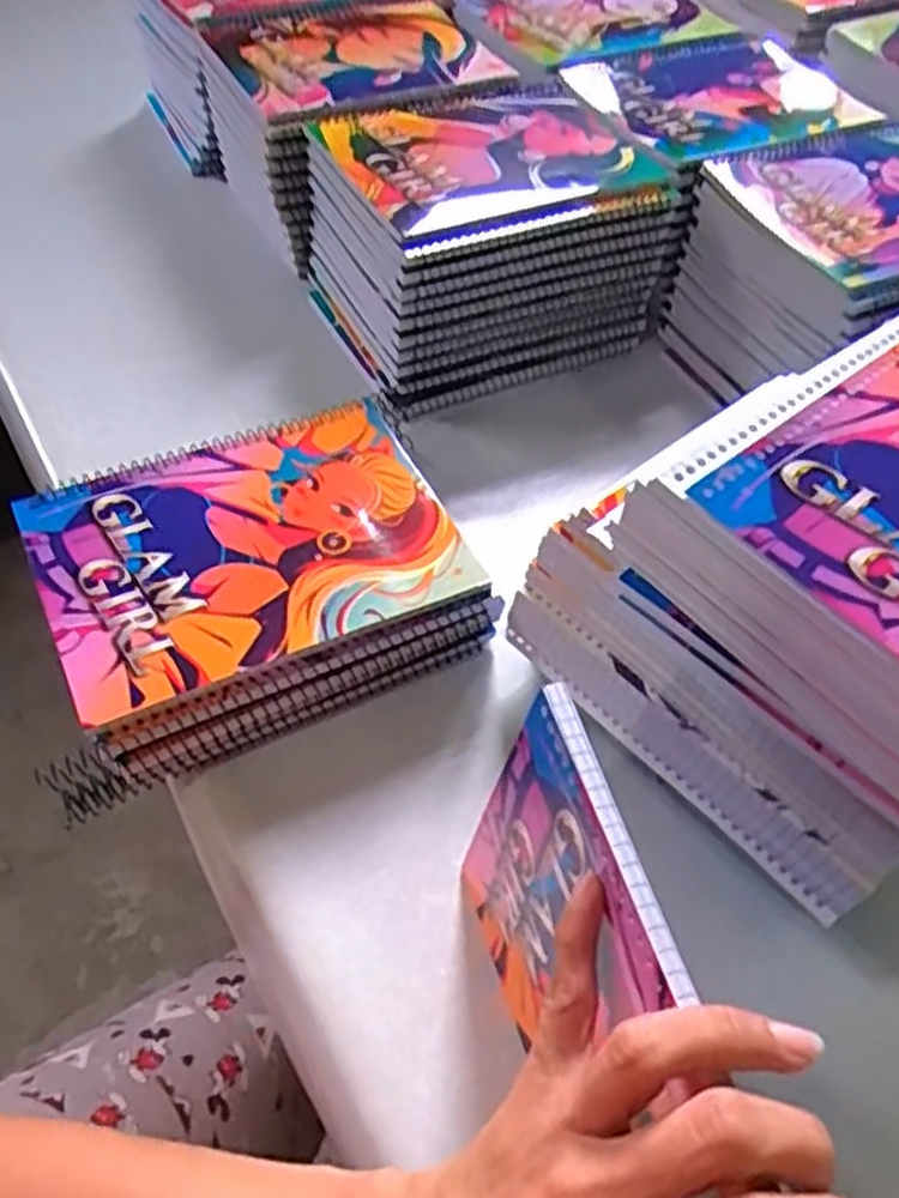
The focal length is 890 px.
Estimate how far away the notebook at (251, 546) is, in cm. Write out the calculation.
Endpoints: (51, 630), (442, 503)
True span ≈ 20.7 cm
Apparent span = √((442 − 51)² + (630 − 503)²) = 411 px
Depth = focal length × true span ÷ apparent span = 890 × 20.7 ÷ 411 = 44.8 cm
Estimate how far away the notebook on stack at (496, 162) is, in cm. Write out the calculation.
Endpoints: (310, 133), (679, 181)
True span ≈ 24.8 cm
Apparent span = √((679 − 310)² + (181 − 133)²) = 372 px
Depth = focal length × true span ÷ apparent span = 890 × 24.8 ÷ 372 = 59.3 cm
